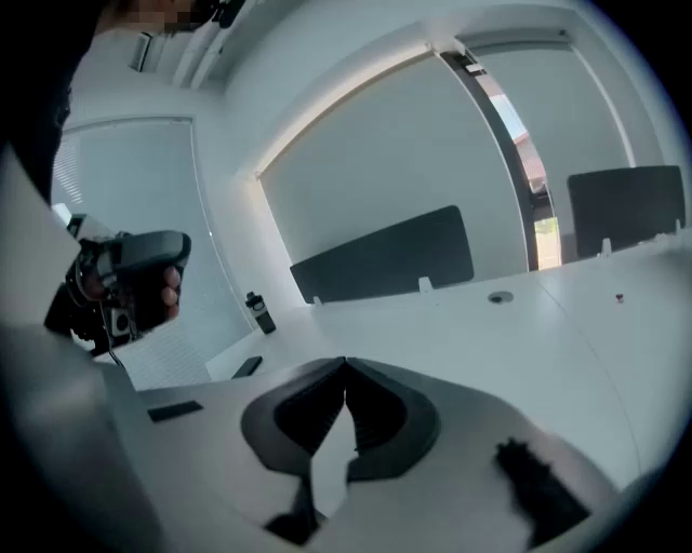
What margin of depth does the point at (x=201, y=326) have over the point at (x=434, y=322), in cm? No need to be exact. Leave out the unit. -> 30
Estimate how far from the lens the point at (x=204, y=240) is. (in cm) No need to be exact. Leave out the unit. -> 72
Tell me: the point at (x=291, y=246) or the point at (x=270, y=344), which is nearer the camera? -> point at (x=270, y=344)
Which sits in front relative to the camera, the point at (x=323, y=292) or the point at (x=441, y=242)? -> point at (x=441, y=242)
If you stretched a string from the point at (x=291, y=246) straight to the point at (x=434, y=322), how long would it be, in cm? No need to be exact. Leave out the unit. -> 95
